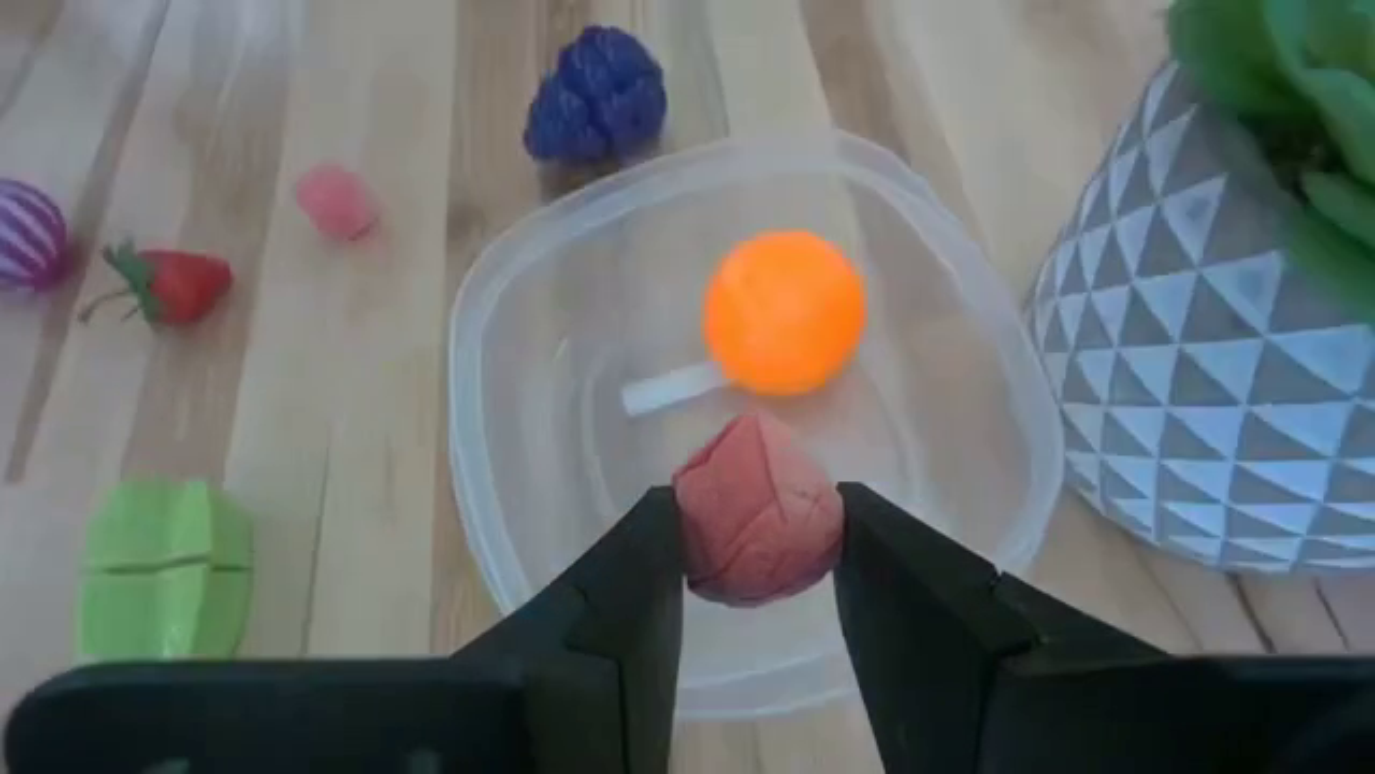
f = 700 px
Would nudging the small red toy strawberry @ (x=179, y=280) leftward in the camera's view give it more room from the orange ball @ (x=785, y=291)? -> Yes
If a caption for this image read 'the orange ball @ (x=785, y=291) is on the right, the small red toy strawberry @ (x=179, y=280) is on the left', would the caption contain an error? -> No
